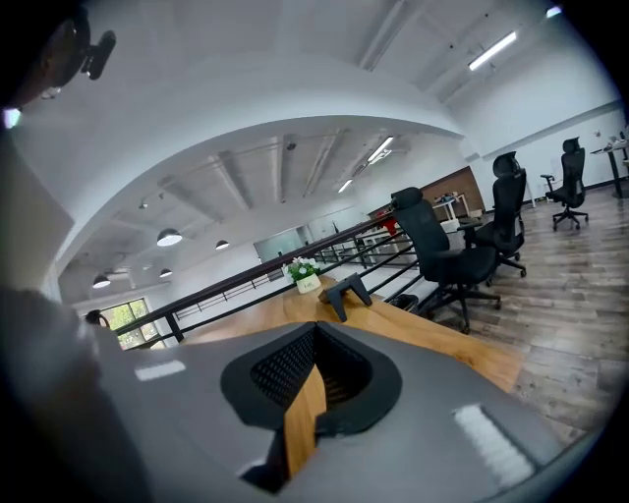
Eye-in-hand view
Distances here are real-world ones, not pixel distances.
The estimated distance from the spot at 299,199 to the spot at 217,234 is 394 centimetres.
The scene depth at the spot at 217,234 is 572 centimetres.
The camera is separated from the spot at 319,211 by 669 centimetres.
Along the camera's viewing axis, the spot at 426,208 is 111 centimetres out.
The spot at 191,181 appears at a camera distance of 289 centimetres.
